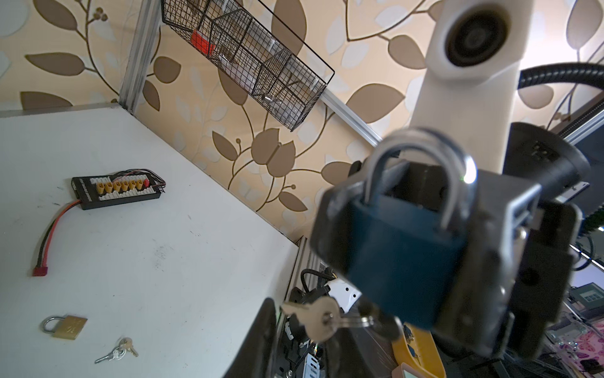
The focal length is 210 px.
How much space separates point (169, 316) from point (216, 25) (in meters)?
0.567

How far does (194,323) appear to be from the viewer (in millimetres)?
395

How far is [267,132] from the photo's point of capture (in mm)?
668

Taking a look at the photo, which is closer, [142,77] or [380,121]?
[380,121]

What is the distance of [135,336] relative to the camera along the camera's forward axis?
0.335 meters

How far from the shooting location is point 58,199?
1.287 feet

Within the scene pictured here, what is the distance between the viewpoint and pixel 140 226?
1.474ft

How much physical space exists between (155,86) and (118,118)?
0.150 m

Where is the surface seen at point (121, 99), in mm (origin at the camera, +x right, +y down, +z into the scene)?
(-578, -267, 674)

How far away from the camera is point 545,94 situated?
0.498 m

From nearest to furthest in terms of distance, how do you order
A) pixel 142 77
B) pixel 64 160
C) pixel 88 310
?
pixel 88 310 < pixel 64 160 < pixel 142 77

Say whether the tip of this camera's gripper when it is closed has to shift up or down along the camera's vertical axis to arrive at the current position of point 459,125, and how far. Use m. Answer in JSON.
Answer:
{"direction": "up", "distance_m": 0.080}

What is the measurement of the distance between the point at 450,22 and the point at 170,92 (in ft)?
2.600

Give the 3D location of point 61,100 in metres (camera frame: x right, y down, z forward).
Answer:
(-0.611, -0.209, 0.535)

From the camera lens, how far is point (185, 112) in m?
0.694

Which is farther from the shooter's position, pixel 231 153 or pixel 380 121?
pixel 231 153

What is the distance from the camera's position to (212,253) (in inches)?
20.14

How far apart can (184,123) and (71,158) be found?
0.309 meters

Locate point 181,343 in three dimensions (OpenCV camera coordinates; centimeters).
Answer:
(-20.8, 25.1, 36.5)

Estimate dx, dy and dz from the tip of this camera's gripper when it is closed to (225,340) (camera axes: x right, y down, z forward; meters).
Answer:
(-0.147, 0.225, 0.314)

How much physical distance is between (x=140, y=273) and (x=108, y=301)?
0.059 m

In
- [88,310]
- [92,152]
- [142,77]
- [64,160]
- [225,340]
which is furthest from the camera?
[142,77]

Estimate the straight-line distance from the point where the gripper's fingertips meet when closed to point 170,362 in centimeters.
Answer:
38.8

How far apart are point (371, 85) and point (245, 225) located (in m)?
0.511

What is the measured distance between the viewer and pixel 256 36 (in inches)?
21.30

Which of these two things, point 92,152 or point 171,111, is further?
point 171,111

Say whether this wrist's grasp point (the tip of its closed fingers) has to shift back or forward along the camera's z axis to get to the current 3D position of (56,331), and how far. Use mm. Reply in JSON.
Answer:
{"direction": "forward", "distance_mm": 193}
